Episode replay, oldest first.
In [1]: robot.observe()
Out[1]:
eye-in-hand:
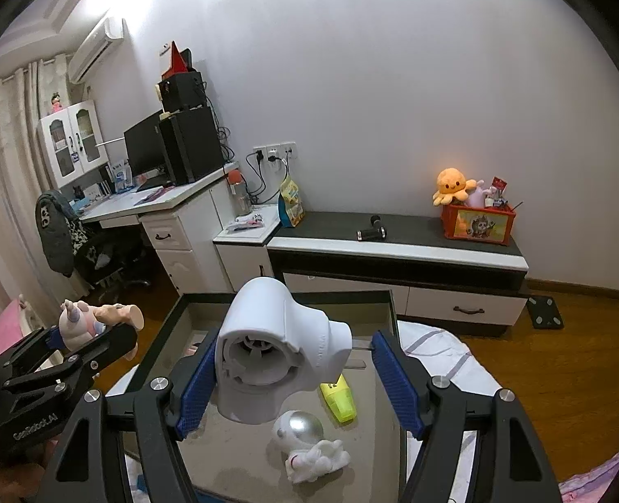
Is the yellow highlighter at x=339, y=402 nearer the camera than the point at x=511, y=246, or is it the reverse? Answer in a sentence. Between the yellow highlighter at x=339, y=402 and the point at x=511, y=246, the lens is nearest to the yellow highlighter at x=339, y=402.
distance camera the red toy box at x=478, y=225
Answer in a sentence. The red toy box at x=478, y=225 appears at a camera distance of 88.6 centimeters.
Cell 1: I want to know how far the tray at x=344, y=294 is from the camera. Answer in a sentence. Seen from the camera, the tray at x=344, y=294 lies at a depth of 28.4 centimeters.
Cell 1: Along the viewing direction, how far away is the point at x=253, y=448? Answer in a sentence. The point at x=253, y=448 appears at a camera distance of 18.1 centimeters.
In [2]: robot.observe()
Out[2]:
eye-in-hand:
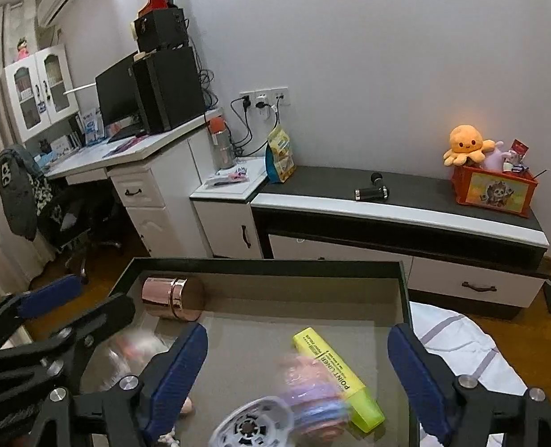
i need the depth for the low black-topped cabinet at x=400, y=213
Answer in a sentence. The distance from the camera to the low black-topped cabinet at x=400, y=213 is 85.9 centimeters.
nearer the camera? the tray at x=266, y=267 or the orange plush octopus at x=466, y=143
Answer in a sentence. Of the two, the tray at x=266, y=267 and the orange plush octopus at x=466, y=143, the one nearest the camera is the tray.
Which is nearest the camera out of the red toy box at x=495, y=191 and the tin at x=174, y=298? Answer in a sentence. In this photo, of the red toy box at x=495, y=191 and the tin at x=174, y=298, the one closer to the camera is the tin.
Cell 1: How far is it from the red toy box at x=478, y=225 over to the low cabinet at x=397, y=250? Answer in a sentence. The distance separating the red toy box at x=478, y=225 and the low cabinet at x=397, y=250 is roughly 39.1 centimeters.
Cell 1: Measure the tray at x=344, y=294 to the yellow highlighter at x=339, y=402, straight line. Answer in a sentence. The straight-line distance between the tray at x=344, y=294 and the yellow highlighter at x=339, y=402 is 12.0 centimeters.
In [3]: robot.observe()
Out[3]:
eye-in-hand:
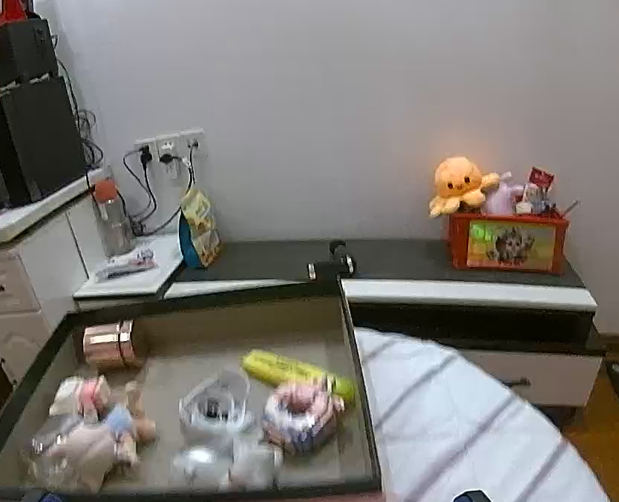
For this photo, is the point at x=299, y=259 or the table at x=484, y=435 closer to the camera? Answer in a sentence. Weighing the point at x=299, y=259 against the table at x=484, y=435 for camera distance, the nearer is the table at x=484, y=435.
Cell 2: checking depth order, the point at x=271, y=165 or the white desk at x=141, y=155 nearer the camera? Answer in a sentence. The point at x=271, y=165 and the white desk at x=141, y=155 differ in depth, and the closer of them is the white desk at x=141, y=155.
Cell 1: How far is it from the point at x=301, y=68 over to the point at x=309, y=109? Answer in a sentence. The distance from the point at x=301, y=68 to the point at x=309, y=109 is 21.6 centimeters.
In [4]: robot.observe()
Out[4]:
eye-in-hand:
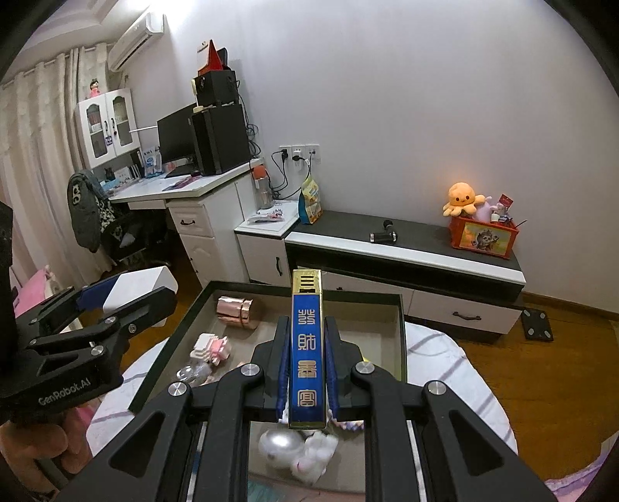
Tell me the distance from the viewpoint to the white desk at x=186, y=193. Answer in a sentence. The estimated depth of the white desk at x=186, y=193 from the camera is 98.6 centimeters.
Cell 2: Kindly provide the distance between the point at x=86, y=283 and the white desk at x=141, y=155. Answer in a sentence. The distance from the point at x=86, y=283 to the white desk at x=141, y=155 is 113.5 centimeters.
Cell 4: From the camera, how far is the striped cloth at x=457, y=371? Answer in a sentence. From the lens, the striped cloth at x=457, y=371 is about 22.9 centimeters away.
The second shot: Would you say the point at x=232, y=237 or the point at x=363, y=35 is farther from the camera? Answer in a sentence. When the point at x=232, y=237 and the point at x=363, y=35 are compared by camera distance, the farther is the point at x=232, y=237.
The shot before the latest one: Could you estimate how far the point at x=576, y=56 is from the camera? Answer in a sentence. The depth of the point at x=576, y=56 is 110.5 centimeters.
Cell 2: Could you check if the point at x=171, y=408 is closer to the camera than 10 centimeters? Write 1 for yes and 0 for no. 1
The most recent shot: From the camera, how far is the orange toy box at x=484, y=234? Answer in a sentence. In camera coordinates, the orange toy box at x=484, y=234 has a depth of 82.7 centimeters.
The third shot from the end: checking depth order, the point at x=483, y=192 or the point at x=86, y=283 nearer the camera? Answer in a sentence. Depth-wise, of the point at x=483, y=192 and the point at x=86, y=283, the nearer is the point at x=483, y=192.
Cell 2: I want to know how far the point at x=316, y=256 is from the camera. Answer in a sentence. Seen from the camera, the point at x=316, y=256 lies at a depth of 108.0 centimeters.
